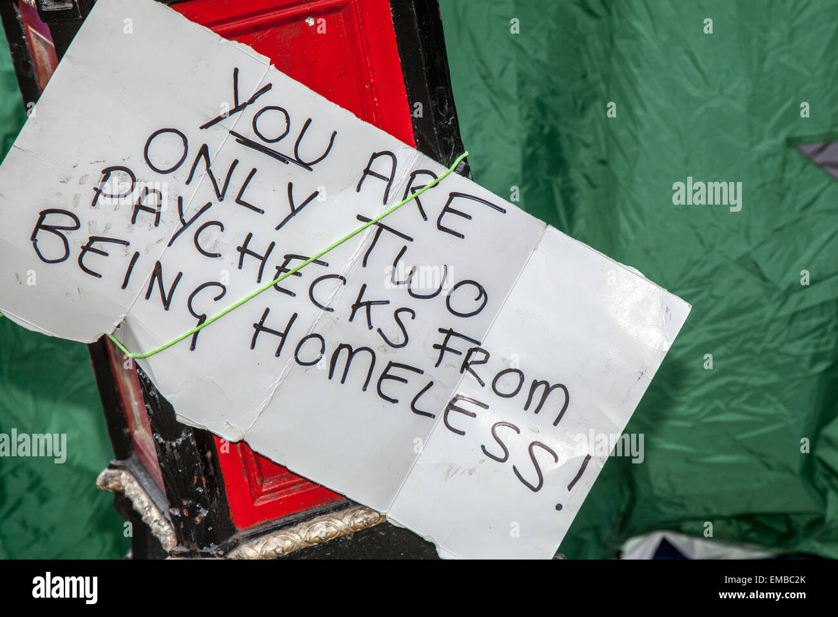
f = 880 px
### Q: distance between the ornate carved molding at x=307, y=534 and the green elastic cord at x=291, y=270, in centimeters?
Roughly 28.9 centimeters.

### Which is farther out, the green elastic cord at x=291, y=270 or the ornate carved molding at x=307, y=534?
The ornate carved molding lies farther out.

